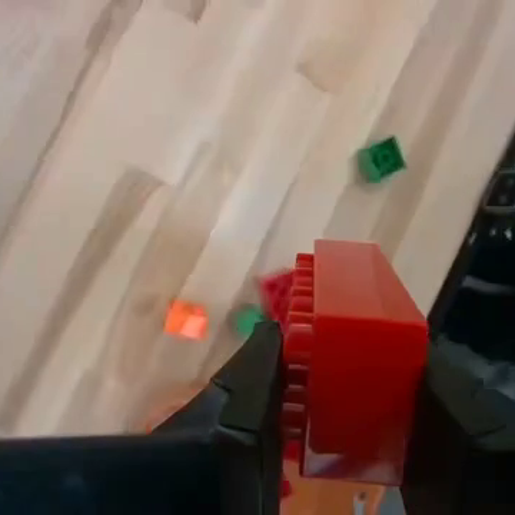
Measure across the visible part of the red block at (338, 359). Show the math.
Physical span ≈ 2.4 cm
Edges: (285, 354), (422, 367)
Span in pixels = √((422 - 285)² + (367 - 354)²) = 138 px
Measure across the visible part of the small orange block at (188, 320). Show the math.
Physical span ≈ 3.2 cm
Edges: (168, 315), (207, 325)
Span in pixels = √((207 - 168)² + (325 - 315)²) = 40 px
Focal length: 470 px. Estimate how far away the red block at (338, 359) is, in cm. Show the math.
Depth = focal length · physical span / span in pixels = 470 · 2.4 / 138 = 8.2 cm
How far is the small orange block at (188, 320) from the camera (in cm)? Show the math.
Depth = focal length · physical span / span in pixels = 470 · 3.2 / 40 = 37.6 cm
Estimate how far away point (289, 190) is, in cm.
41.7
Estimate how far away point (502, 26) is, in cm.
46.6
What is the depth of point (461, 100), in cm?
45.9
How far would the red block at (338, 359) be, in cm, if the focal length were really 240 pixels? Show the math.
Depth = focal length · physical span / span in pixels = 240 · 2.4 / 138 = 4.2 cm
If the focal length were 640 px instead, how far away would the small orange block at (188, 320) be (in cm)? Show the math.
Depth = focal length · physical span / span in pixels = 640 · 3.2 / 40 = 51.2 cm
